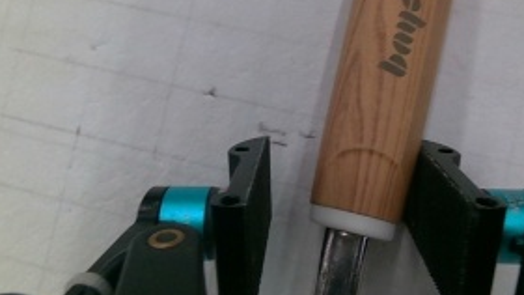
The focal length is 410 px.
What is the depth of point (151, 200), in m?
0.076
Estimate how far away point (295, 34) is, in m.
0.113
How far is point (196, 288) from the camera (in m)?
0.055
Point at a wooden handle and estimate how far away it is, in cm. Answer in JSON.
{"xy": [370, 148], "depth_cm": 8.3}
